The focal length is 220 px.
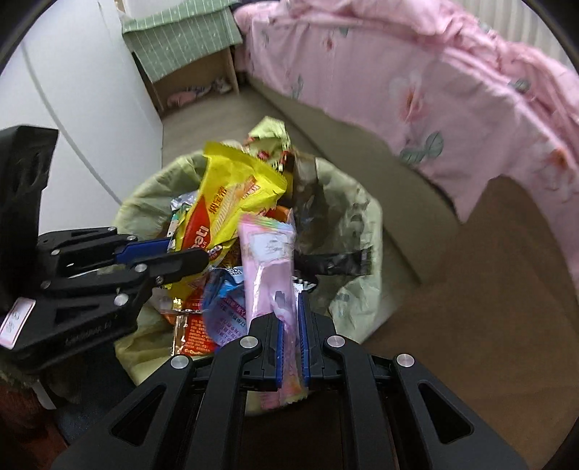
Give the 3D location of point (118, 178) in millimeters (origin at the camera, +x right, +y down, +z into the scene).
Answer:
(-486, -183, 480)

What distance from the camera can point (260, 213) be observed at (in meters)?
0.163

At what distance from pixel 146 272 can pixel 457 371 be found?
7.22 inches

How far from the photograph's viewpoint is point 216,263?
15.8 centimetres

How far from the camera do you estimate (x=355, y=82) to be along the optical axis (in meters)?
0.436

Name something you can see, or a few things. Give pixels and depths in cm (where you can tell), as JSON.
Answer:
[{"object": "pink floral duvet", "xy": [452, 90], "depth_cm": 22.8}, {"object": "brown tabletop", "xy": [489, 289]}, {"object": "white wall", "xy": [79, 94]}, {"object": "green checked cloth", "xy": [181, 36]}, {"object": "pink wrapper", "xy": [267, 260], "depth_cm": 13.1}]

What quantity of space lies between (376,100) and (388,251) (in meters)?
0.435

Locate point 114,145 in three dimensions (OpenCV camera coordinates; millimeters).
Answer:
(-537, -299, 478)

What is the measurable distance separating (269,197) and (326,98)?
2.008 ft

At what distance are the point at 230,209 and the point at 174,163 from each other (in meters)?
0.102

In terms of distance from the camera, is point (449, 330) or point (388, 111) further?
point (388, 111)

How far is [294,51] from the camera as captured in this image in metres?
0.576

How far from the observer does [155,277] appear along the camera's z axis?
0.366 feet

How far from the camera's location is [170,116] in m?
1.244

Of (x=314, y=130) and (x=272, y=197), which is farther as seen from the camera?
(x=314, y=130)

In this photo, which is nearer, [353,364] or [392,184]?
[353,364]

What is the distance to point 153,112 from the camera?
1.004 meters

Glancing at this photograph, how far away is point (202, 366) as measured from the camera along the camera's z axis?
70mm
